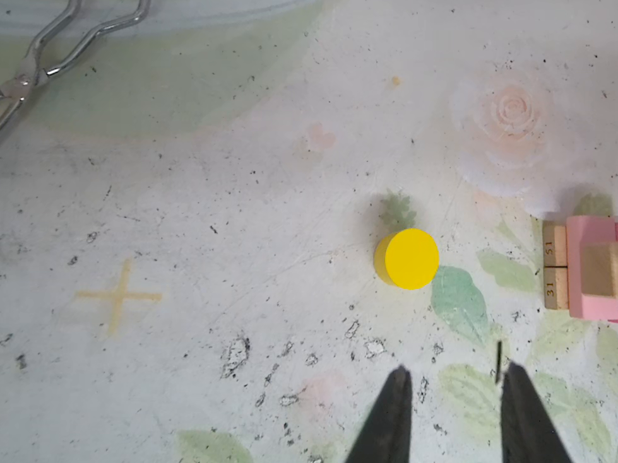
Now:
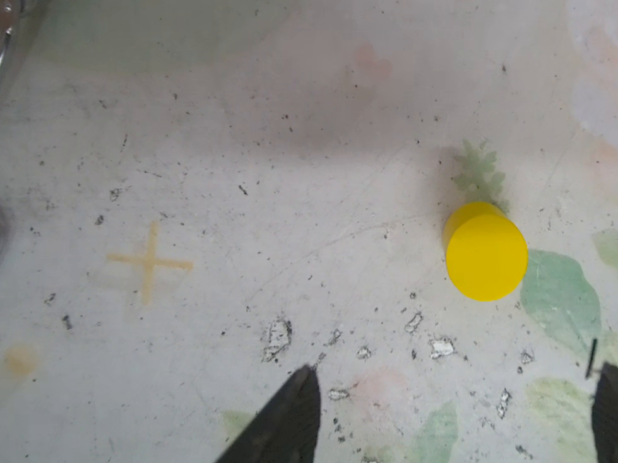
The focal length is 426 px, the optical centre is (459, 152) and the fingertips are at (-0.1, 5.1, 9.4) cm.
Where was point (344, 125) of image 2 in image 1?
[299, 178]
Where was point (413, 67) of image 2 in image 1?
[350, 138]
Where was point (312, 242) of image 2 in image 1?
[271, 269]
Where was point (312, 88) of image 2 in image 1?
[276, 151]
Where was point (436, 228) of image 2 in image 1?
[369, 253]
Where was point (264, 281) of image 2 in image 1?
[227, 305]
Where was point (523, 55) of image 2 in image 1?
[424, 133]
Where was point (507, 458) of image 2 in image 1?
[427, 437]
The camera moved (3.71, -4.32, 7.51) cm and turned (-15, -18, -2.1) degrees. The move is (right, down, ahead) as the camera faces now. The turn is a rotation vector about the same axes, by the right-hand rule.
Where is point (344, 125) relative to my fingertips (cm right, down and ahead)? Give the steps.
Same point in image 1: (299, 178)
Lens distortion: small
Without the rotation = (299, 178) rotated by (15, 18, 2.1) degrees = (440, 63)
Parallax in x = 440 - 344 = 96 px
Pixels from centre = 440 - 459 = -19 px
Depth = (focal length * move right - pixels from centre * move ahead) / parallax = (426 * 3.71 - (-19) * 7.51) / 96 = (1580.46 - (-142.69)) / 96 = 1723.15 / 96 = 17.9 cm
Right of the camera = (x - centre x) * depth / focal length = (344 - 459) * 17.9 / 426 = -4.8 cm
Down from the camera = (y - centre y) * depth / focal length = (125 - 152) * 17.9 / 426 = -1.1 cm
From the fingertips = (right, down, depth) - fingertips = (-4.8, -1.1, 17.9) - (-0.1, 5.1, 9.4) = (-4.7, -6.2, 8.5) cm
Between the fingers? no
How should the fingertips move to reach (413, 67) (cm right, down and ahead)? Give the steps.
Same point in image 1: (350, 138)
Lens distortion: small
Without the rotation = (350, 138) rotated by (15, 18, 2.1) degrees = (488, 22)
Parallax in x = 488 - 413 = 75 px
Pixels from centre = 488 - 459 = 29 px
Depth = (focal length * move right - pixels from centre * move ahead) / parallax = (426 * 3.71 - 29 * 7.51) / 75 = (1580.46 - 217.79) / 75 = 1362.67 / 75 = 18.2 cm
Right of the camera: about -1.9 cm
Down from the camera: about -3.4 cm
From the fingertips = (right, down, depth) - fingertips = (-1.9, -3.4, 18.2) - (-0.1, 5.1, 9.4) = (-1.8, -8.5, 8.8) cm
Between the fingers? no
